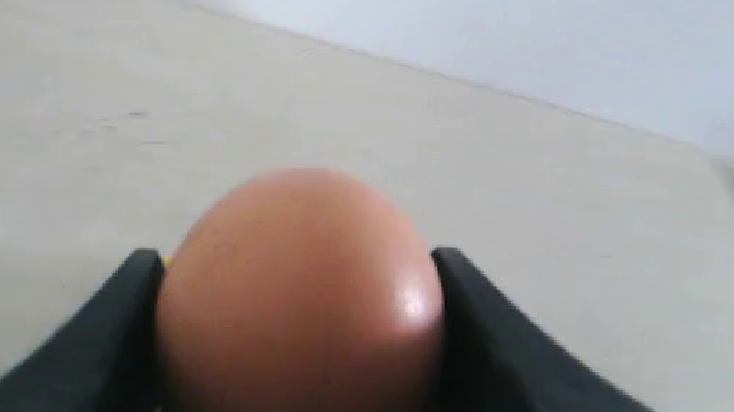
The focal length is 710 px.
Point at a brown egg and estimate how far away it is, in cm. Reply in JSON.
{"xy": [299, 333], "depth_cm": 8.8}
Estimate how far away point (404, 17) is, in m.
0.55
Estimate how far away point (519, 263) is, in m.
0.51
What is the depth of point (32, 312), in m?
0.34
